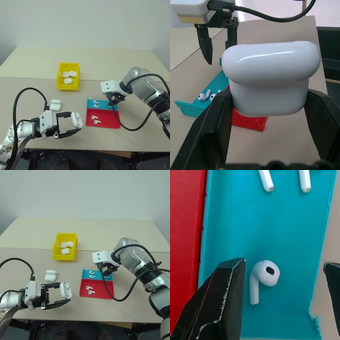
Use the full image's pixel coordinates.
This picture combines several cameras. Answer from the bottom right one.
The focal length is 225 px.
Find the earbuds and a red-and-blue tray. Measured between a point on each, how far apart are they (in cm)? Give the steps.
Earbuds: pixel (261, 278), depth ≈ 14.1 cm
Red-and-blue tray: pixel (267, 237), depth ≈ 14.2 cm
Offset across the image ≈ 2.6 cm
Depth offset = 14.2 - 14.1 = 0.1 cm
Straight-line distance = √(offset across the image² + depth offset²) = √(2.6² + 0.1²) = 2.6 cm
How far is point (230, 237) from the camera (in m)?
0.138
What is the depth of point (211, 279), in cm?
7.5
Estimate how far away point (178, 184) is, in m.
0.127
